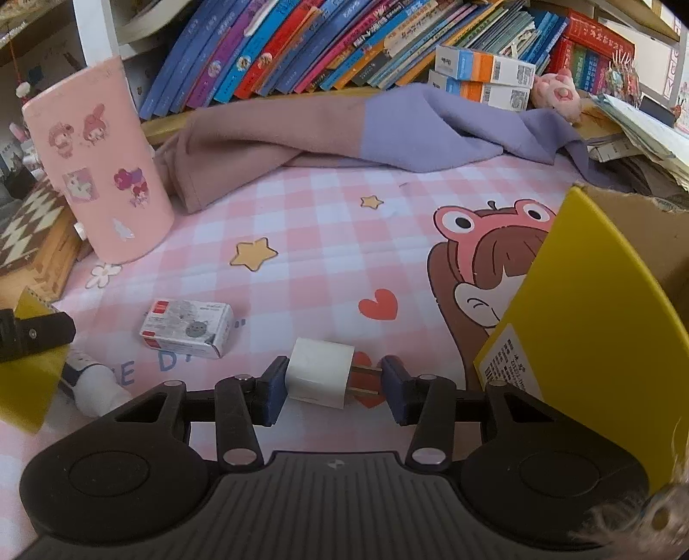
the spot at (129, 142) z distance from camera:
183mm
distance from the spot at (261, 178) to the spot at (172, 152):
98mm
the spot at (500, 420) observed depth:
66mm
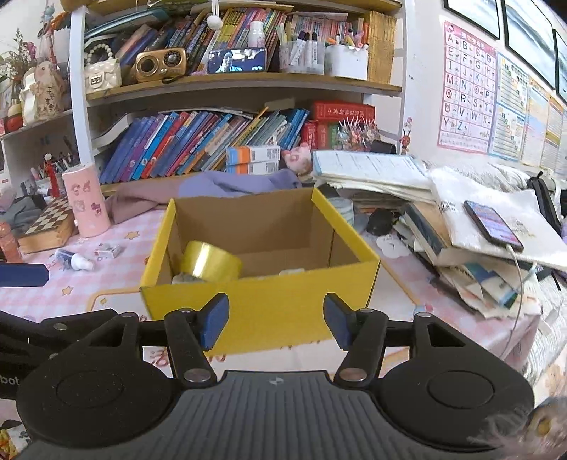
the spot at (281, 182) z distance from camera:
701mm
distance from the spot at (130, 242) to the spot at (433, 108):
1304mm
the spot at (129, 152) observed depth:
672mm
